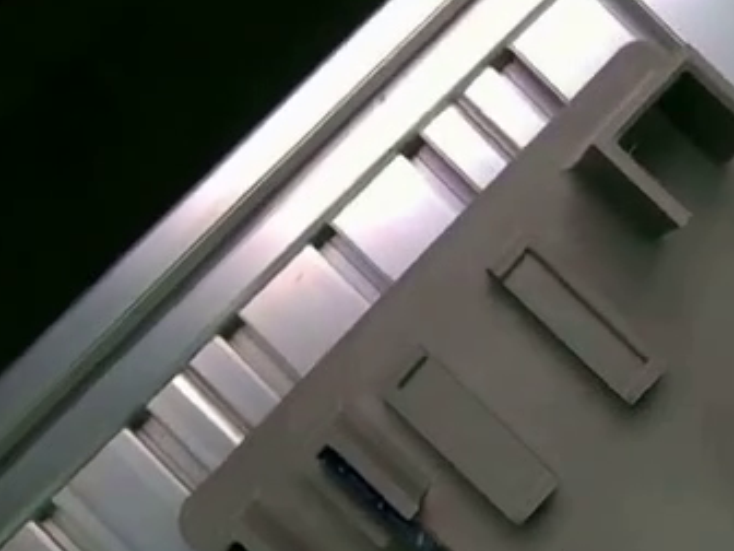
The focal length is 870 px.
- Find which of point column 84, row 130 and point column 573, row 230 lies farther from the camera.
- Point column 84, row 130
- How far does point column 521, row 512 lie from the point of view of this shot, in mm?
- Roughly 246 mm
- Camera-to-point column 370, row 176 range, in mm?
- Roughly 276 mm
